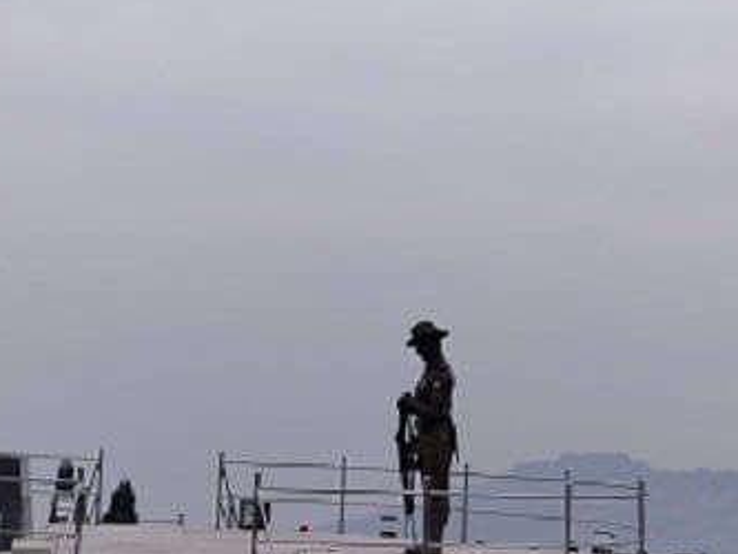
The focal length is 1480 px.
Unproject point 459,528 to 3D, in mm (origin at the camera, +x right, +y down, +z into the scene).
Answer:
(1466, 4059, 24065)

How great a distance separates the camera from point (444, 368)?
64.7 ft

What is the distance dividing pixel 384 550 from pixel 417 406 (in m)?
2.76

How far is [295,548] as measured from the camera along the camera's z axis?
19.0 metres

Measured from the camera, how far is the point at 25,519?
1939cm

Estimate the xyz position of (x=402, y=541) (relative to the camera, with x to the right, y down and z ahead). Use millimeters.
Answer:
(520, 4146, 23343)

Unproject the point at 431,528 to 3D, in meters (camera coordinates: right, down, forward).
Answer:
(0.81, 3.30, 19.57)

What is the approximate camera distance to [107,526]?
84.3 ft

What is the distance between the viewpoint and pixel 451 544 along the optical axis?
74.7 ft

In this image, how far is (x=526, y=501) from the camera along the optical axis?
1901 centimetres

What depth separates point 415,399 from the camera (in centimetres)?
1970

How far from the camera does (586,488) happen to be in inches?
772

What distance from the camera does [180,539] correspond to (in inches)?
880
